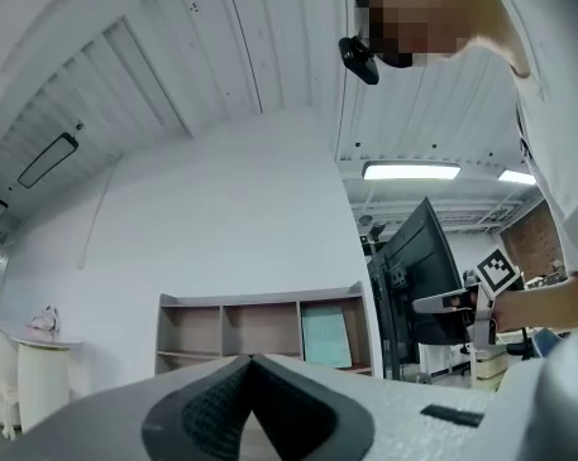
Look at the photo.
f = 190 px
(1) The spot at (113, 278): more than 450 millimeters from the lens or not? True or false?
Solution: true
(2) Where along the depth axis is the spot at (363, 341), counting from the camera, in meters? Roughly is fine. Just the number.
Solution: 0.67
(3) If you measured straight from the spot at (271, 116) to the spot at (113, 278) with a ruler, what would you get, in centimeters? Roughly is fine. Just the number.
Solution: 177
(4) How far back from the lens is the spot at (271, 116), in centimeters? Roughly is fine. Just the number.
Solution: 158
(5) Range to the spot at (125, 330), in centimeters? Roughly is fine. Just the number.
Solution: 73
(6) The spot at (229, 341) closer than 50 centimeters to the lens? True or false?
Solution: false
